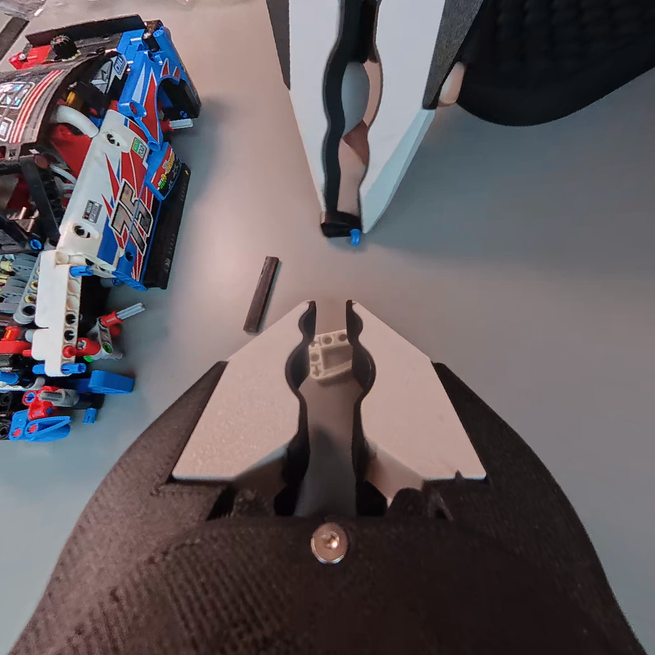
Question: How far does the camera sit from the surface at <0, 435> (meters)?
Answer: About 0.147m

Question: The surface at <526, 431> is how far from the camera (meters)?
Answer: About 0.135m

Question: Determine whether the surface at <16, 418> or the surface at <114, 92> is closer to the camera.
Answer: The surface at <16, 418>

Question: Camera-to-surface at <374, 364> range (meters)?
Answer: About 0.094m

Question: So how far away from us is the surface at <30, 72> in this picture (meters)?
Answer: About 0.177m

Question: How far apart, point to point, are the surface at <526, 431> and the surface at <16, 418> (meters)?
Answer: About 0.240m

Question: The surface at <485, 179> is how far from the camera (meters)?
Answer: About 0.185m

